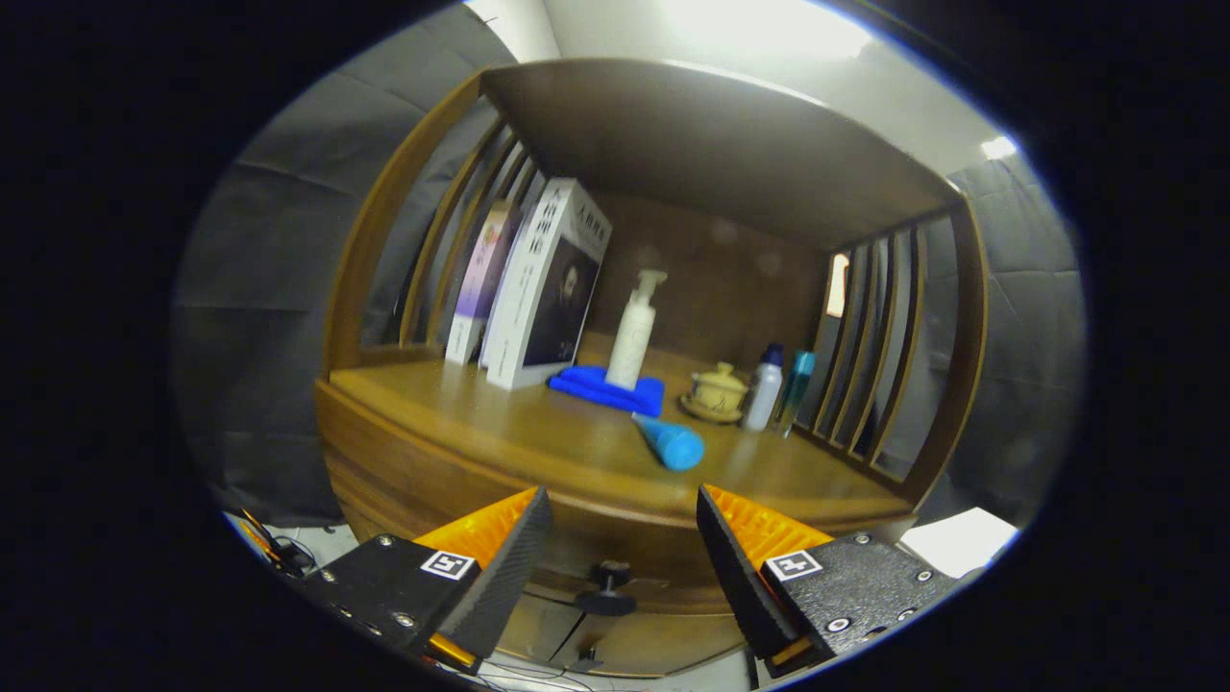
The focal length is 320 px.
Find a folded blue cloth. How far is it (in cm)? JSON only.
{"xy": [605, 389], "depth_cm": 36.2}
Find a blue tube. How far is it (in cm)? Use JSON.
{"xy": [671, 442], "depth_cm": 21.5}
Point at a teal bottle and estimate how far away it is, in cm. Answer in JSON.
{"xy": [796, 389], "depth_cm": 41.2}
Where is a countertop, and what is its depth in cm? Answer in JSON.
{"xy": [480, 423], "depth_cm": 21.4}
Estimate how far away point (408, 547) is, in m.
0.06
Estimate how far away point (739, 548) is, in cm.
8.4
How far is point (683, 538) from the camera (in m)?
0.16
